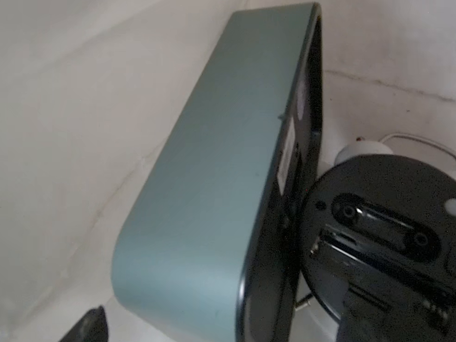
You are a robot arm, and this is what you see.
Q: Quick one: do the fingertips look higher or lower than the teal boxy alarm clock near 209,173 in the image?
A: In the image, the fingertips appear lower than the teal boxy alarm clock near 209,173.
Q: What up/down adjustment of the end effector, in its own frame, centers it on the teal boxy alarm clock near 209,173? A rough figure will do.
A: The gripper should go 3 cm up.
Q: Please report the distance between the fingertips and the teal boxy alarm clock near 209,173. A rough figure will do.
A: Estimated at 4 cm.
